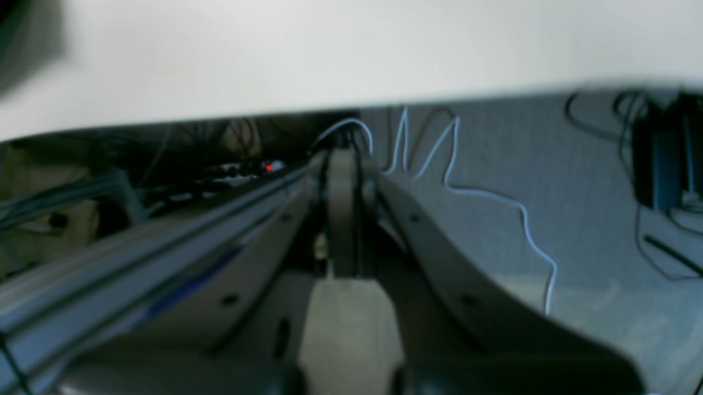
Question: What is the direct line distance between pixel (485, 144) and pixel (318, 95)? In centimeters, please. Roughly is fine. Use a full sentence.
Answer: Going straight from pixel (485, 144) to pixel (318, 95) covers 81 cm.

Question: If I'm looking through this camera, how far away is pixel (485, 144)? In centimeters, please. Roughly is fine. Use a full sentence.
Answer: From where the picture was taken, pixel (485, 144) is about 84 cm away.

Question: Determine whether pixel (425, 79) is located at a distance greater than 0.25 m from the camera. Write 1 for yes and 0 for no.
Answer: 0

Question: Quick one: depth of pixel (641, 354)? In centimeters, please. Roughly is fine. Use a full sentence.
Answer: The distance between the lens and pixel (641, 354) is 91 cm.

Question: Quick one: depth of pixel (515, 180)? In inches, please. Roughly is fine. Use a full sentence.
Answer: Along the camera's viewing axis, pixel (515, 180) is 33 in out.

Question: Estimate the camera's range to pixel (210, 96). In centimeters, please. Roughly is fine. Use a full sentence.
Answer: Along the camera's viewing axis, pixel (210, 96) is 15 cm out.

